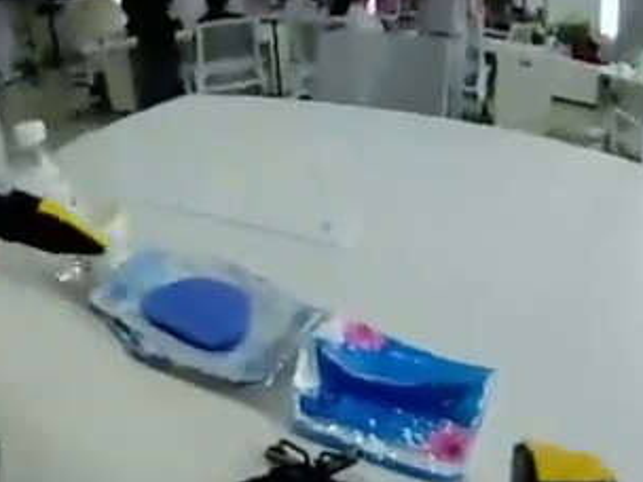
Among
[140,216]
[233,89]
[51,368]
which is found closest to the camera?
[51,368]

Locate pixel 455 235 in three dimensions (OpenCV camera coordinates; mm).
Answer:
(162, -7, 517)

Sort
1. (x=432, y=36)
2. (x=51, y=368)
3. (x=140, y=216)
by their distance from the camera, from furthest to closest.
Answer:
(x=432, y=36)
(x=140, y=216)
(x=51, y=368)

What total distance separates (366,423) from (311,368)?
5.6 centimetres

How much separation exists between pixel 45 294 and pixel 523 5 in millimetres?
5876

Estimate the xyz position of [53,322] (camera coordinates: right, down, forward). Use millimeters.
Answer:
(-260, 80, 373)

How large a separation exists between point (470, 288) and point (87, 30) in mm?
6155

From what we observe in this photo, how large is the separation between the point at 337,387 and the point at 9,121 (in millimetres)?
5384

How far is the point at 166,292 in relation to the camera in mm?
397

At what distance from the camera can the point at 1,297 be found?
40.1 centimetres

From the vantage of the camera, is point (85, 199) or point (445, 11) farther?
point (445, 11)

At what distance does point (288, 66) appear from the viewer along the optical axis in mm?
3437

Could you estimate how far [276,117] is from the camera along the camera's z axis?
0.979 m

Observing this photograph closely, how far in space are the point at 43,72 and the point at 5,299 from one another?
19.056ft

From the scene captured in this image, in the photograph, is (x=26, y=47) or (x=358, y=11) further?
(x=26, y=47)

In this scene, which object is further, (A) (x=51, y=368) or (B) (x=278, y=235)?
(B) (x=278, y=235)

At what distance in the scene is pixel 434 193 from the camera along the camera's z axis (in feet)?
2.027

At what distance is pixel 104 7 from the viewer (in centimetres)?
486.9

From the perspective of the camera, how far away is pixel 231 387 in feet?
1.053

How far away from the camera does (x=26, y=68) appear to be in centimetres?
452.4

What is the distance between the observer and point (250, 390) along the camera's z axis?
0.319m

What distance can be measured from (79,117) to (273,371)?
492.6 centimetres

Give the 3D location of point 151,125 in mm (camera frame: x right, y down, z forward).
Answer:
(-395, -277, 968)
